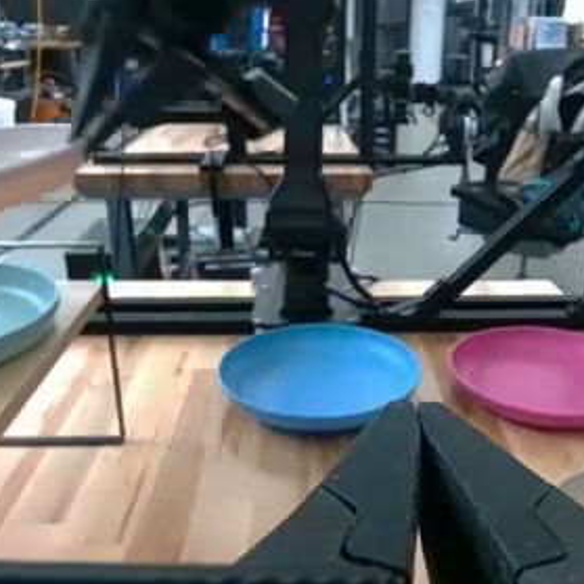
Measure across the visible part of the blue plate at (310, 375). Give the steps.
Real size ≈ 19.2 cm
Opposite edges: (220, 378), (419, 378)
Size in pixels = 419 − 220 = 199 px
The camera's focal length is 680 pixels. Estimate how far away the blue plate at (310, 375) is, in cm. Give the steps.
Depth = focal length × real size / size in pixels = 680 × 19.2 / 199 = 65.6 cm
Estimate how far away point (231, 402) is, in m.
0.66
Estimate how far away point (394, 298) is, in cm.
86.5
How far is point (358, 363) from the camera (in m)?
0.71
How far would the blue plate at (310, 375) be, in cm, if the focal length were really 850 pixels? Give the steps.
Depth = focal length × real size / size in pixels = 850 × 19.2 / 199 = 82.0 cm
